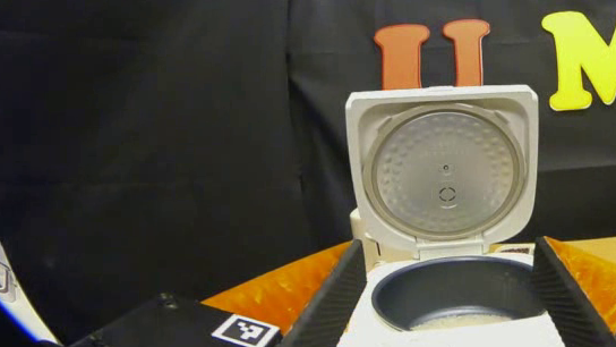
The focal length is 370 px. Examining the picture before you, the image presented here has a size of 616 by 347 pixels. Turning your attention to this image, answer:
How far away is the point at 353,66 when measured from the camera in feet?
3.05

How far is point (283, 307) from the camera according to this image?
0.11 m

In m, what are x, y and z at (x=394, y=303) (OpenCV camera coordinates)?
(0.090, 0.190, 0.430)

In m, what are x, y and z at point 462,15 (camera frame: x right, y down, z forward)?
(0.374, -0.453, 0.768)

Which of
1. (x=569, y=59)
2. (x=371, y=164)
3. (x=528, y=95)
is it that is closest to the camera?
(x=528, y=95)

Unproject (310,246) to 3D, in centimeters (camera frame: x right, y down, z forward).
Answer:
(-0.6, 24.9, 109.1)

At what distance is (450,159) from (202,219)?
665 mm

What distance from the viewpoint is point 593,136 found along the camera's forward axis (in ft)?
2.16

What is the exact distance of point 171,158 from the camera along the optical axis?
0.82 meters

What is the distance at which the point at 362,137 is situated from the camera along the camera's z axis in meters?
0.42

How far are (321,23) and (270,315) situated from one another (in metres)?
0.98

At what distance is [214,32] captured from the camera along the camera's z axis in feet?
2.74

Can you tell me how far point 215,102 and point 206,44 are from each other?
0.517ft

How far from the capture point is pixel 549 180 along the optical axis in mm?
734

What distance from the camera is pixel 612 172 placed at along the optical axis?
25.66 inches

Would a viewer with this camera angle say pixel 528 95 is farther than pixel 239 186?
No

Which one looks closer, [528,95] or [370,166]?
[528,95]

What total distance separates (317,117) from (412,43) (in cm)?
34.7

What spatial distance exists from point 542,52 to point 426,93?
1.878 ft

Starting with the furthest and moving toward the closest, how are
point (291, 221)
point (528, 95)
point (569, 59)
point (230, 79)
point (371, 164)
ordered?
point (291, 221), point (230, 79), point (569, 59), point (371, 164), point (528, 95)

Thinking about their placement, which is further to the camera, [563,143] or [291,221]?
[291,221]

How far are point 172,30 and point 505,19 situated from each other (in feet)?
2.72

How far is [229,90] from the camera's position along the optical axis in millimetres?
890
